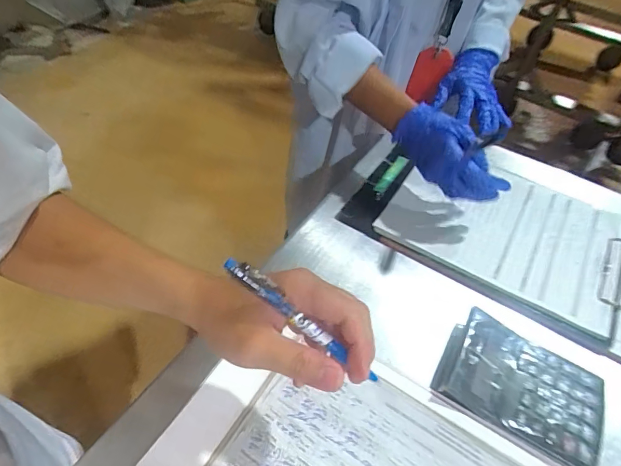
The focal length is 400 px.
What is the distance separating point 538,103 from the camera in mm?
2448

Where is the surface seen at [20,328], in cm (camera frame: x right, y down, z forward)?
(-91.2, 30.0, 122.4)

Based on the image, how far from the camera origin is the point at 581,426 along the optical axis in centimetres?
38.5

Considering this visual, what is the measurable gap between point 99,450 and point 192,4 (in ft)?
8.116

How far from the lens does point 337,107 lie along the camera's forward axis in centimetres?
59.1

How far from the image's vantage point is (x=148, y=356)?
4.262ft

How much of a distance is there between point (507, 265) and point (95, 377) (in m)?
1.193

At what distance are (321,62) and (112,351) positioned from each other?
3.726ft

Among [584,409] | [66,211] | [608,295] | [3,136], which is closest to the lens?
[3,136]

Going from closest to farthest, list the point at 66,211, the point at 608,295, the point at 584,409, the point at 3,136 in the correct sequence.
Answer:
the point at 3,136, the point at 66,211, the point at 584,409, the point at 608,295

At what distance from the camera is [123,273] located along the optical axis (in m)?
0.330

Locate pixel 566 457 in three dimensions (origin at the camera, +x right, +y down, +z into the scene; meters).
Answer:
(0.230, 0.203, 0.372)

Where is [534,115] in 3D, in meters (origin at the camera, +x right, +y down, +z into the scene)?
(1.365, -0.716, 2.506)

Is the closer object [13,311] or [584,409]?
[584,409]

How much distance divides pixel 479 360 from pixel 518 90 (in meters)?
2.575

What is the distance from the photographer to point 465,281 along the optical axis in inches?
19.24

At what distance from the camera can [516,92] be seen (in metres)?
2.521

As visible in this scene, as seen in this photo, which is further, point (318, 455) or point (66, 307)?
point (66, 307)

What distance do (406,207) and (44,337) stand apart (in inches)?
48.87

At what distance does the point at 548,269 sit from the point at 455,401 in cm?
23.7

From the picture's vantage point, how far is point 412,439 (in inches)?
14.59

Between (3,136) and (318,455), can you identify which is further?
(318,455)

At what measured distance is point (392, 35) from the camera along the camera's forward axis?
74.6cm
